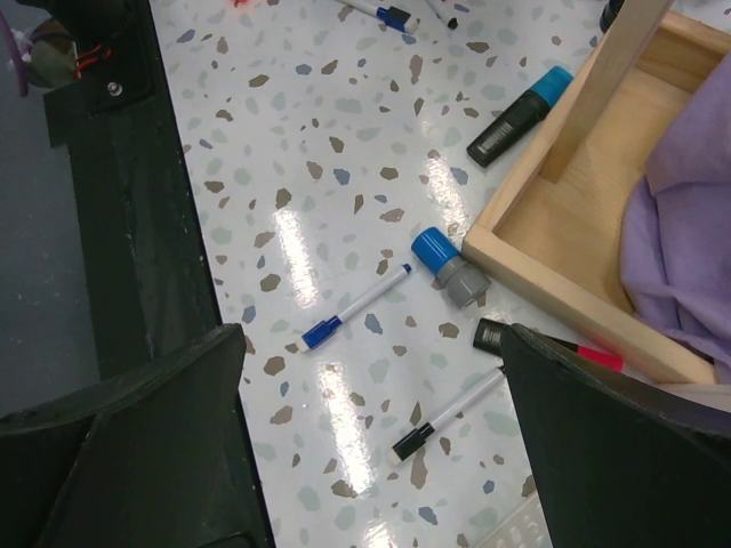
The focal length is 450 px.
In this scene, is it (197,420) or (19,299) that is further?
(19,299)

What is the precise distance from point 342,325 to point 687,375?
0.242 m

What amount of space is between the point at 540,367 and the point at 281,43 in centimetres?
43.7

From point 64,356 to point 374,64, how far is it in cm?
38.6

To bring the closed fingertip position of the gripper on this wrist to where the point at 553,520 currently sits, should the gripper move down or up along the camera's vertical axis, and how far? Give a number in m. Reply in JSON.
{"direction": "down", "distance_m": 0.040}

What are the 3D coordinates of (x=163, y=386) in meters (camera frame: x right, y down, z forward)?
(-0.045, 0.022, 0.095)

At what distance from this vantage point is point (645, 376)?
32.2cm

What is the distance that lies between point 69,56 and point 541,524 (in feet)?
2.033

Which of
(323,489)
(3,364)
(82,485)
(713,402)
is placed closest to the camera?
(82,485)

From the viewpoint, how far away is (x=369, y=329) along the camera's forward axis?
36.7 centimetres

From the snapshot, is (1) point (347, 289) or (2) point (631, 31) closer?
(2) point (631, 31)

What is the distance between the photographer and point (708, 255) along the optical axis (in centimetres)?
30.2

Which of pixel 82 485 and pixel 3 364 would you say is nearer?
pixel 82 485

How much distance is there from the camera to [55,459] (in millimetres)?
63

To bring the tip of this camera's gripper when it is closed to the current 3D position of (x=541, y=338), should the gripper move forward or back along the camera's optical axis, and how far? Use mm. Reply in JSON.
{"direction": "back", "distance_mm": 25}

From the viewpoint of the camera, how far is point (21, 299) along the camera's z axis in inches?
16.19

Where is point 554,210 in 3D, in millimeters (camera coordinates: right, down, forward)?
(145, -57, 361)

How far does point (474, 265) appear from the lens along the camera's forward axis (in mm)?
357

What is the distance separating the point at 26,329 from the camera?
0.403m

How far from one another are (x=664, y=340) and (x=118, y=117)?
511mm

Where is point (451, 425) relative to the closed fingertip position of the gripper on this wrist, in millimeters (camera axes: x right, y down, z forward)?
(60, 92, 193)

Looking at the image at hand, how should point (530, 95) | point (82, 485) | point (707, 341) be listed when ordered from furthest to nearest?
point (530, 95) → point (707, 341) → point (82, 485)

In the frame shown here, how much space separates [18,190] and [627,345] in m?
0.555

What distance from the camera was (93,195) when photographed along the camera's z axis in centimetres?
42.6

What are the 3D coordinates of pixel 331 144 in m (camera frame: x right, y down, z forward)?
(-0.039, -0.124, 0.409)

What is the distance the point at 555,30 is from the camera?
0.402 m

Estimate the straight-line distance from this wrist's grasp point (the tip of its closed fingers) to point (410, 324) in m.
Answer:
0.216
